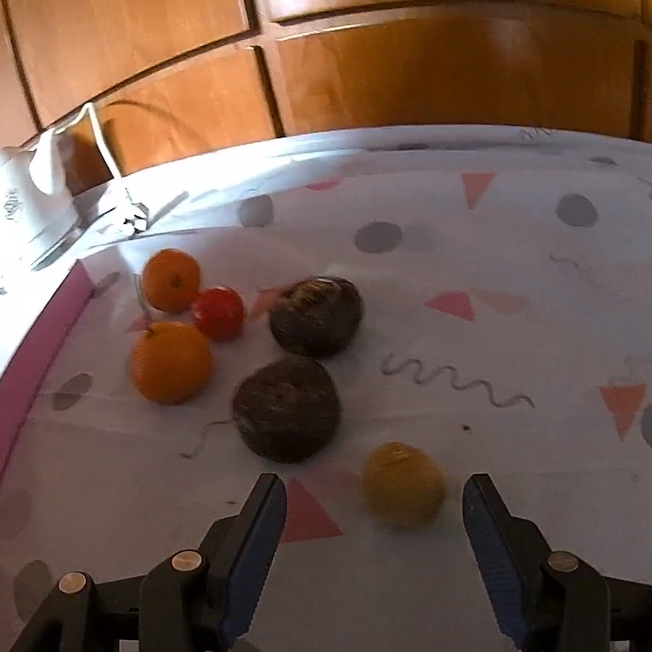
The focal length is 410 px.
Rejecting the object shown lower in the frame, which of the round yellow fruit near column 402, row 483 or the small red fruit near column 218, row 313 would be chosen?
The small red fruit.
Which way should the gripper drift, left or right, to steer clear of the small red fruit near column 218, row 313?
Right.
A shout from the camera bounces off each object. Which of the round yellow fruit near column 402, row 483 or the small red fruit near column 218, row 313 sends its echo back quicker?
The round yellow fruit.
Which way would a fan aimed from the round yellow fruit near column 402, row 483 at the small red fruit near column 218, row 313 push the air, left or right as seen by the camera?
Left.
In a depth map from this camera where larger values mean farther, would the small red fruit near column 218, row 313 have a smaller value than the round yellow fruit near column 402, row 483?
No.
